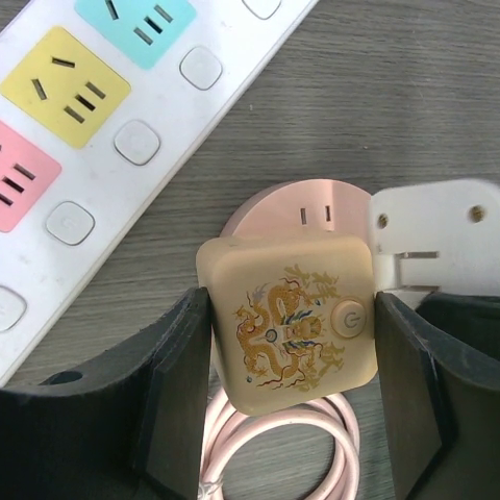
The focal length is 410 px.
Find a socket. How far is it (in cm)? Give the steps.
Location: (61, 85)
Endpoints: (37, 121), (94, 54)
Size in the image = √((94 − 37)² + (121 − 54)²) = 88 px
True size ≈ 3.4 cm
Distance from the camera = focal length × true size ÷ size in the image = 410 × 3.4 ÷ 88 = 15.8 cm
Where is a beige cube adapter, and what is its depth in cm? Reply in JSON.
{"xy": [291, 294], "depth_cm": 13.2}
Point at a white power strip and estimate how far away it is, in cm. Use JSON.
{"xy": [97, 96], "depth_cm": 16.0}
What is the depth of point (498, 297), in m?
0.14
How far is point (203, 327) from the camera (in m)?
0.12
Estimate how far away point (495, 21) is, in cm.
25.3
